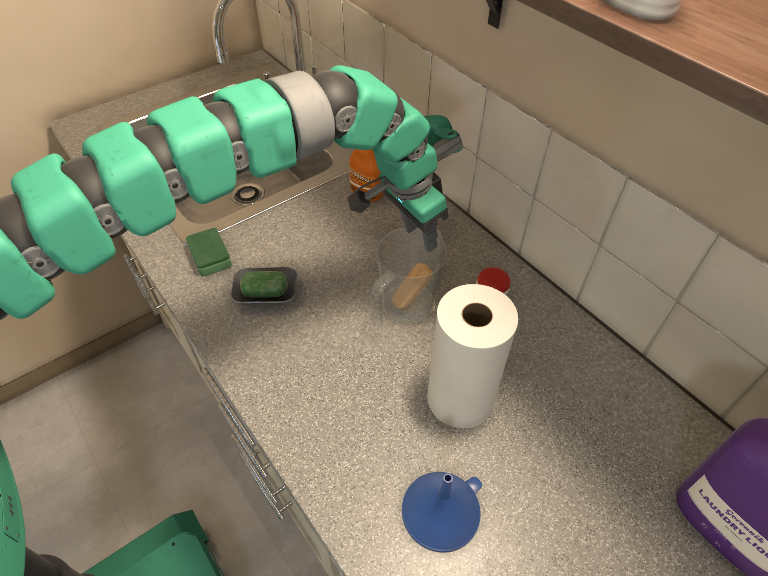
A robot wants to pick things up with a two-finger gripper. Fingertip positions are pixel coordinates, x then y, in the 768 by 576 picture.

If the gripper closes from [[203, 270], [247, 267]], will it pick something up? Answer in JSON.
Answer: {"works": false, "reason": "finger_hits_object"}

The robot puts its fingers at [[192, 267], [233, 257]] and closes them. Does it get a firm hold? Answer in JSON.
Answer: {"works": true}

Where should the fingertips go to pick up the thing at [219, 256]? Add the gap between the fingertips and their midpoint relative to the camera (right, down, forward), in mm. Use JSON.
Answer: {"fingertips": [[189, 262], [230, 248]], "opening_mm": 85, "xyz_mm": [-352, -66, 1173]}

